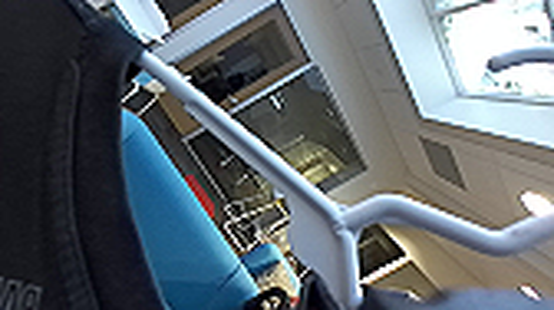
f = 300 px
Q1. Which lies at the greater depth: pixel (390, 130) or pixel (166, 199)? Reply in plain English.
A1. Pixel (390, 130) lies farther out.

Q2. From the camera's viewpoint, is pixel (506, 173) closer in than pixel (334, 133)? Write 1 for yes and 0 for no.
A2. 1

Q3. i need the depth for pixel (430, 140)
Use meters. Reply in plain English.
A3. 3.34 m or so.

